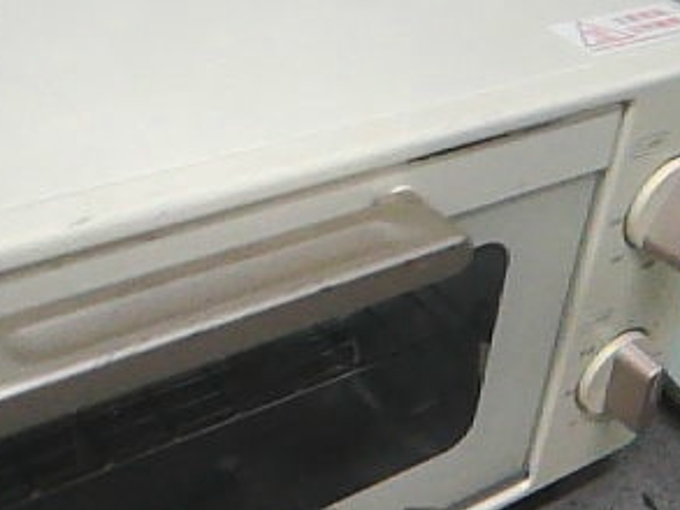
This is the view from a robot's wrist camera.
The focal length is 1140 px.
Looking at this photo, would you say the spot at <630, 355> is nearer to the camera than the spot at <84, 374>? Nope.
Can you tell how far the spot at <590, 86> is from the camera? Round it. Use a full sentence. The spot at <590, 86> lies at roughly 33 cm from the camera.
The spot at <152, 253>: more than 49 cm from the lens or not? Nope.
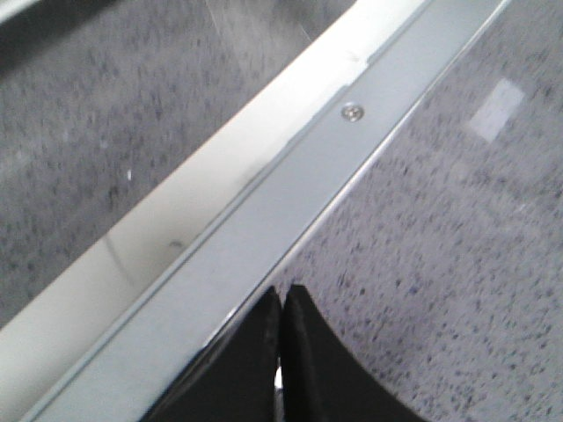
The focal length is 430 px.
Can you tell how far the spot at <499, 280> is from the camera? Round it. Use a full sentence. The spot at <499, 280> lies at roughly 20 cm from the camera.
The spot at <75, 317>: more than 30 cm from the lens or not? Nope.
